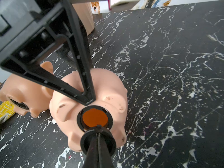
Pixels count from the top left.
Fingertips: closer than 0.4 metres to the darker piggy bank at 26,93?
Yes.
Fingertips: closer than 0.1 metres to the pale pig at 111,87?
Yes.
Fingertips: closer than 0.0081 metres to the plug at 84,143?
No.
